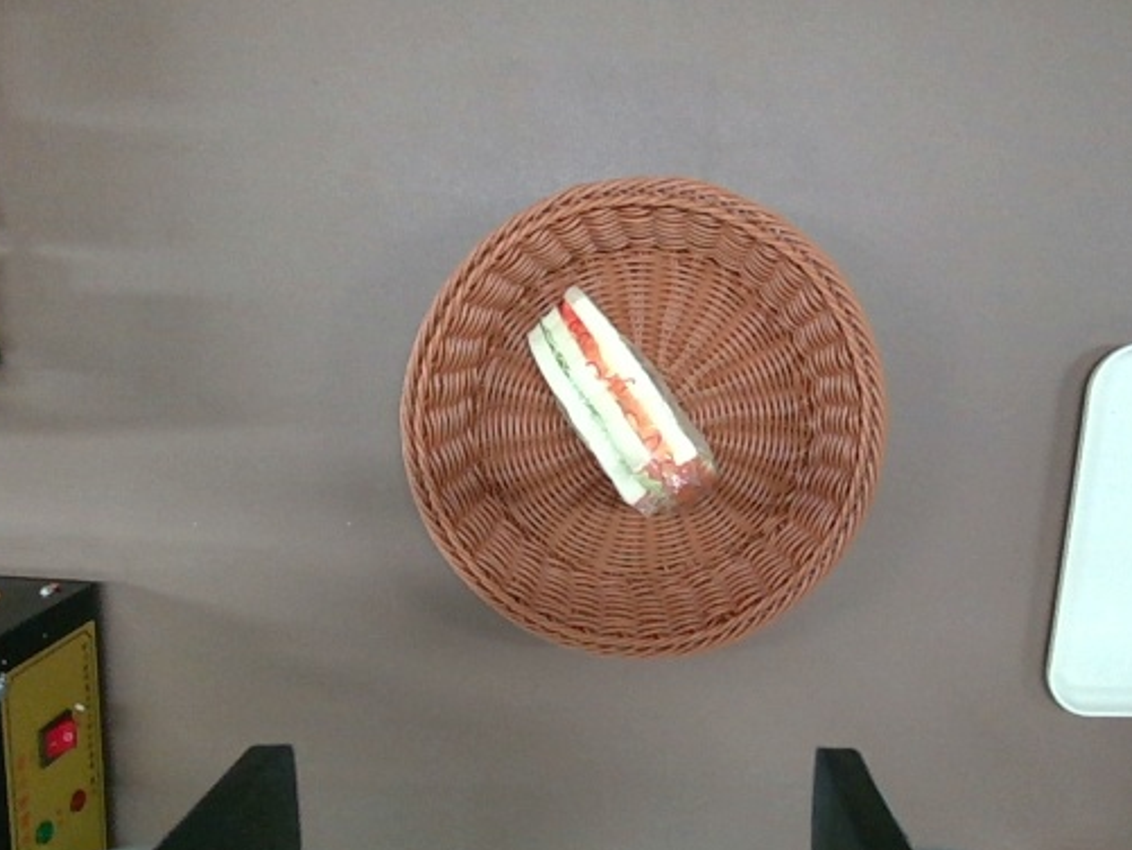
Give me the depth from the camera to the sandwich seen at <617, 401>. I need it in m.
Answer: Estimated at 0.483 meters.
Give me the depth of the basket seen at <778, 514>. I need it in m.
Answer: Estimated at 0.581 meters.
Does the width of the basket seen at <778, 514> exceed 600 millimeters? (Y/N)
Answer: N.
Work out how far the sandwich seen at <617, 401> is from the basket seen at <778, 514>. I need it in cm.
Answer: Close to 15.8 centimeters.
